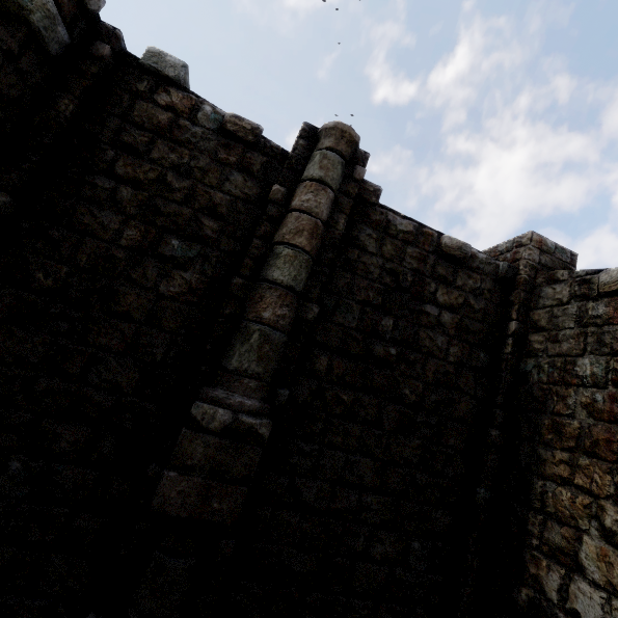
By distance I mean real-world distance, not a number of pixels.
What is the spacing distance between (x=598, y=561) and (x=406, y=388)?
2.99 metres

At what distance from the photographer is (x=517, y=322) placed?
6.15 m

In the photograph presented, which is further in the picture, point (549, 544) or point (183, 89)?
point (183, 89)

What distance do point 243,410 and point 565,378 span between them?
4939 millimetres

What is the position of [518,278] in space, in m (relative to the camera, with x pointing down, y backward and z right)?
(-0.60, -6.49, 4.13)

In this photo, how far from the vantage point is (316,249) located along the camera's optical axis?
5124 millimetres

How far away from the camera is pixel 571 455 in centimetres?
467

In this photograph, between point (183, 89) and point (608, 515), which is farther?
point (183, 89)

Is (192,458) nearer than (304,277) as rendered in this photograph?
Yes

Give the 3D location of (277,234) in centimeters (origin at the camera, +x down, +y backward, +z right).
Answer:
(-115, -508, -48)

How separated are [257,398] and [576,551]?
451 cm

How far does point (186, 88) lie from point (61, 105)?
5.99 feet

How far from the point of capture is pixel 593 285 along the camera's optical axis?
5314 mm

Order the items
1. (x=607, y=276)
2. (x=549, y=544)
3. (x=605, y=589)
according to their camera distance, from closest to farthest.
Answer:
(x=605, y=589) < (x=549, y=544) < (x=607, y=276)

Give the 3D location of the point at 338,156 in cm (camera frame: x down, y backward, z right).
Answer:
(-250, -541, 47)

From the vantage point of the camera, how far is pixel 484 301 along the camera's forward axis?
6422 mm

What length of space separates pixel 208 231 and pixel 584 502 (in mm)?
6438

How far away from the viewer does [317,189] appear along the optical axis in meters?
5.19

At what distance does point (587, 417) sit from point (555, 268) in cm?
328

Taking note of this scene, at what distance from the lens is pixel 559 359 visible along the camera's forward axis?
17.6 ft

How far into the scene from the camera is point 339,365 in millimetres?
5428

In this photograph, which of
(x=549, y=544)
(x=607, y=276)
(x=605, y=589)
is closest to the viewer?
(x=605, y=589)

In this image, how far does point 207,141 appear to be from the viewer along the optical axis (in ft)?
17.7
